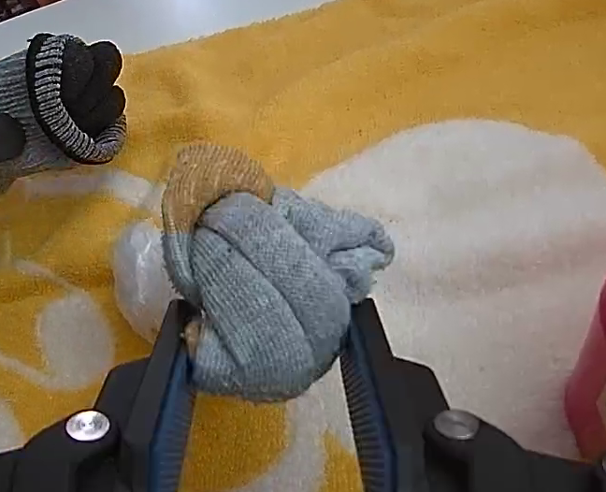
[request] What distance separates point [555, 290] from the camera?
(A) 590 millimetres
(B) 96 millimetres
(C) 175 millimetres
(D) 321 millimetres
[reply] C
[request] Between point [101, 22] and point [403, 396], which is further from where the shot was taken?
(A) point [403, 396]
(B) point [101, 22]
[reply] B
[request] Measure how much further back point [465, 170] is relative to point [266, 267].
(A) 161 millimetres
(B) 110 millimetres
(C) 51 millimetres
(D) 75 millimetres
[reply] B
